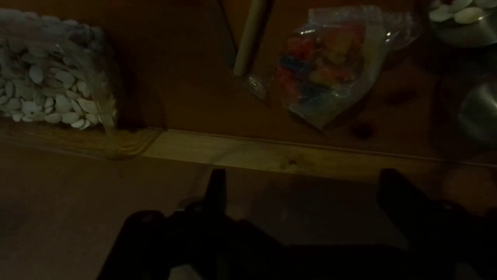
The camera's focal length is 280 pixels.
Q: Under 20 cm from the camera, the wooden tabletop seen at x=179, y=86? Write 1 for yes and 0 for no.
A: 0
Q: Who's closer to the camera, the point at x=7, y=132 or the point at x=466, y=106?
A: point at x=466, y=106
Q: What is the distance between the camera and the point at x=341, y=24 in centimeters? Number only.
A: 22.4
Q: The point at x=403, y=143 is how far from the camera in centimeters? Number only.
A: 30.9
Q: The point at x=139, y=181 or the point at x=74, y=231: which one is nearer the camera?
A: point at x=74, y=231
